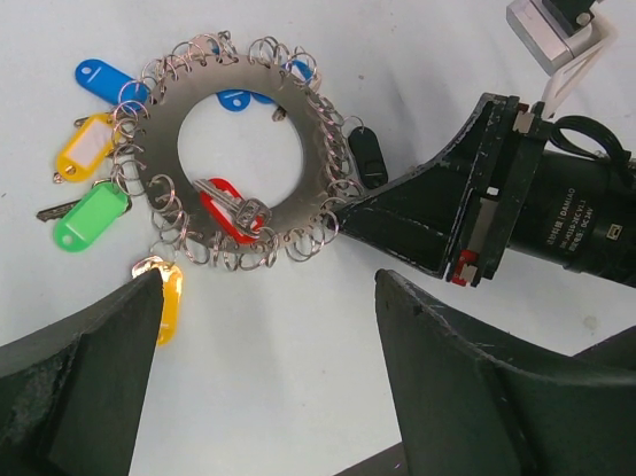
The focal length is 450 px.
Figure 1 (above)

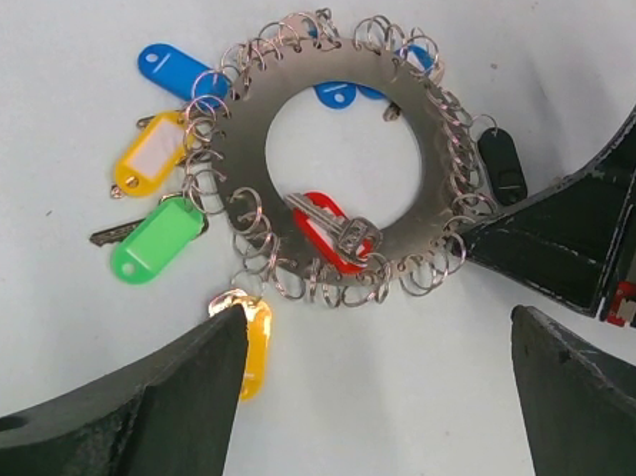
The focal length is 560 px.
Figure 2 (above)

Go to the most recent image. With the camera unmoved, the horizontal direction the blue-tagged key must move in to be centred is right.
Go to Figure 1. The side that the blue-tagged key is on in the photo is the left.
